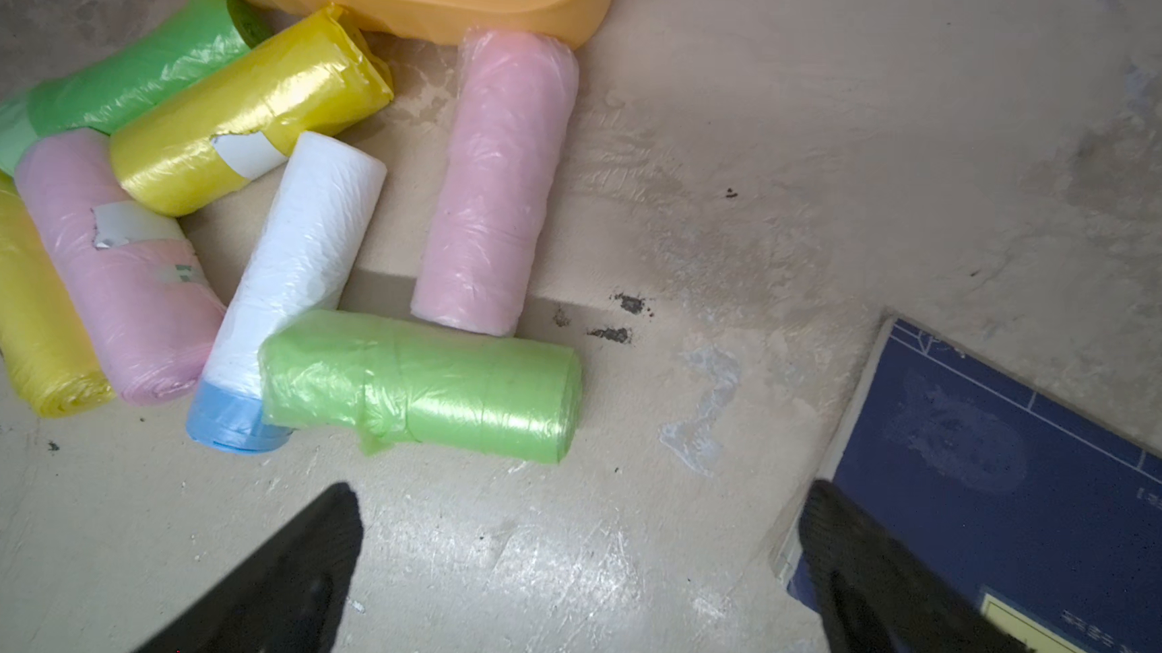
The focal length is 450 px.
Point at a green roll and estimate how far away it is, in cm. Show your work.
Position in the image: (422, 385)
Edge pixels: (260, 366), (578, 417)
Size in the image = √((578 - 260)² + (417 - 366)²) = 322 px
Physical size ≈ 14.5 cm
Depth = focal length · physical size / size in the image = 450 · 14.5 / 322 = 20.3 cm
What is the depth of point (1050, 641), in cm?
19.8
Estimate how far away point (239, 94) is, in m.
0.229
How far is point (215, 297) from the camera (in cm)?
24.6
